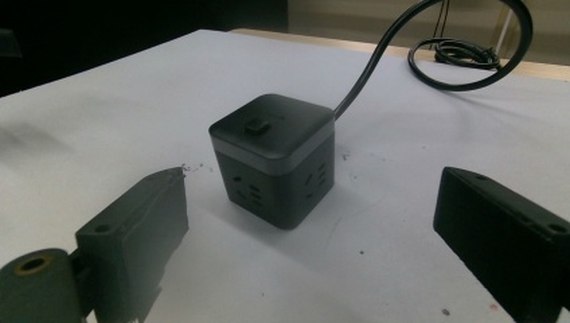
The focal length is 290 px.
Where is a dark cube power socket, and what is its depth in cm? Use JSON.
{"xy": [273, 136], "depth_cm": 15.7}
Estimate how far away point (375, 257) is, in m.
0.16
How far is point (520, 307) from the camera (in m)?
0.06
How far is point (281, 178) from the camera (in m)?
0.15
